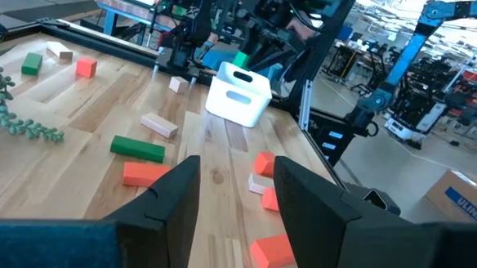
Q: Does the green bar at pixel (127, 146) lie within 5 inches of the gripper's fingertips in a direct line?
A: no
Q: Which lateral side of the fingertips, as seen in the photo, is the plain tan wooden cube at pixel (153, 121) on?
A: left
